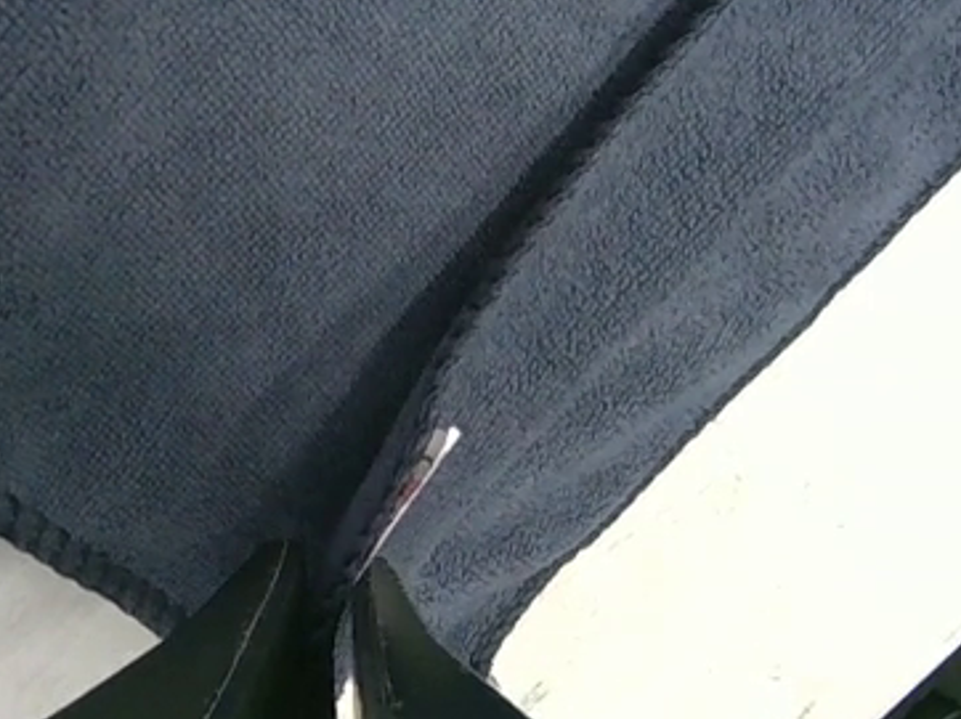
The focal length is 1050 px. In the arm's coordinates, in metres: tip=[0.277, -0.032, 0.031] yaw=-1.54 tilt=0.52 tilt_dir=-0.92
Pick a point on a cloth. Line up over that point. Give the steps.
Cloth: at (298, 139)
Spot straight below the gripper: (285, 511)
Gap right in the image ≈ 0.005 m
Gap up in the image ≈ 0.057 m
Image right, in the arm's axes = (cos(yaw), sin(yaw)) = (cos(-1.54), sin(-1.54)) = (0.031, -1.000)
Image up, in the arm's axes = (-sin(yaw), cos(yaw)) = (1.000, 0.031)
Move = gap right · image right + gap up · image up = 0.005 · (0.031, -1.000) + 0.057 · (1.000, 0.031) = (0.057, -0.003) m
Goal = tip + move = (0.277, -0.032) + (0.057, -0.003) = (0.334, -0.035) m
Distance to move = √(0.057² + (-0.003)²) = 0.057 m
Lined up before the move (within 0.02 m)? 0.057 ≥ 0.02, so no
